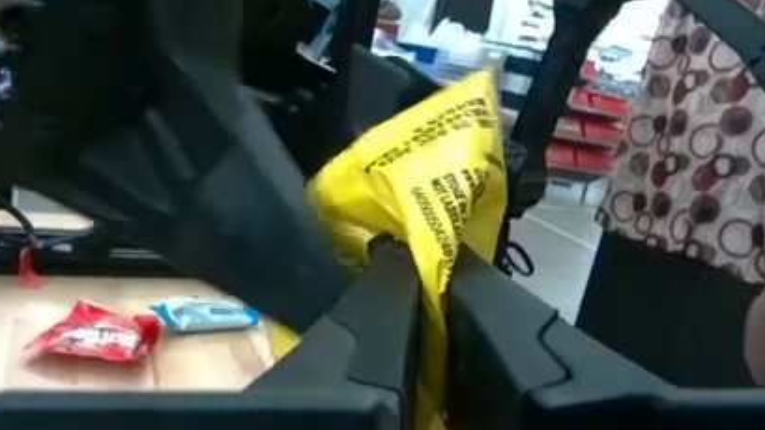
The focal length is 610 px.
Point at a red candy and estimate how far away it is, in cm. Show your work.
Position in the image: (98, 333)
Opposite edges: (48, 329), (160, 334)
Size in the image = √((160 - 48)² + (334 - 329)²) = 112 px
True size ≈ 7.8 cm
Depth = focal length × true size / size in the image = 610 × 7.8 / 112 = 42.5 cm
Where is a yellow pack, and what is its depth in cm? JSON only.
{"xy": [414, 187], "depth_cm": 9.8}
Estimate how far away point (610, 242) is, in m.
2.441
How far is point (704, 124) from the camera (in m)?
2.030
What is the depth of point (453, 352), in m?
0.084
